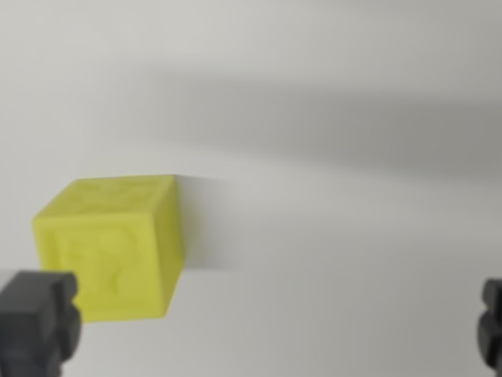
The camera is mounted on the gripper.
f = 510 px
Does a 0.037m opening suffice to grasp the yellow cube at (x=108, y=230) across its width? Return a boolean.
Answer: False
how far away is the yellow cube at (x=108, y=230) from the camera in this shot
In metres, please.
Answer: 0.221m
